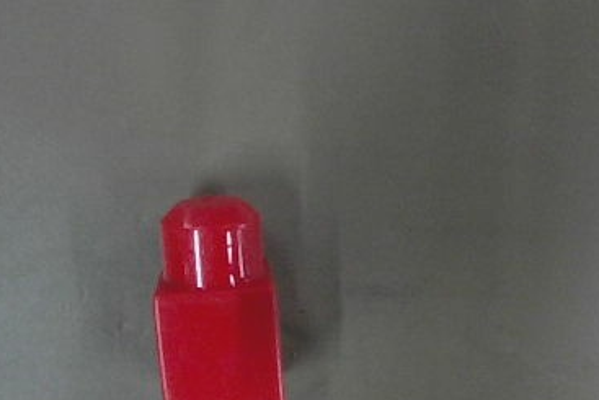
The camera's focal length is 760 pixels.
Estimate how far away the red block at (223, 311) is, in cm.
18.8
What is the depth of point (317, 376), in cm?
22.7
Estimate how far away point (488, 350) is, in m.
0.23
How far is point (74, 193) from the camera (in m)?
0.21
